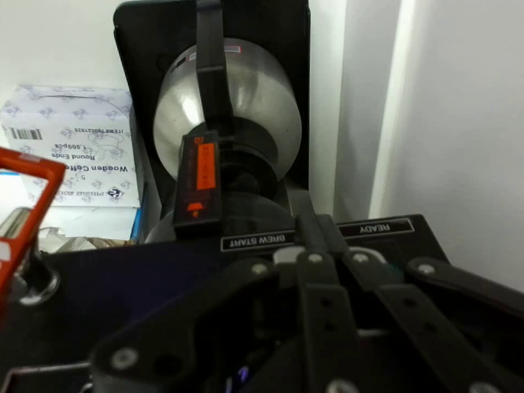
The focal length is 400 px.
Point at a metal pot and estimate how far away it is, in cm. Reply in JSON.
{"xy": [254, 81], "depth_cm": 41.7}
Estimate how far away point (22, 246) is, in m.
0.14
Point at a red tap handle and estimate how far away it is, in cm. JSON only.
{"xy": [6, 230], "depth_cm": 14.8}
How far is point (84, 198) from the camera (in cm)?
54.0
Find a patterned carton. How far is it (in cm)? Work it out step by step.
Position in the image: (74, 147)
Edges: (8, 144), (133, 148)
Size in the image = √((133 − 8)² + (148 − 144)²) = 125 px
True size ≈ 14.6 cm
Distance from the camera = focal length × true size / size in the image = 400 × 14.6 / 125 = 46.7 cm
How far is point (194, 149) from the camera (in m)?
0.24
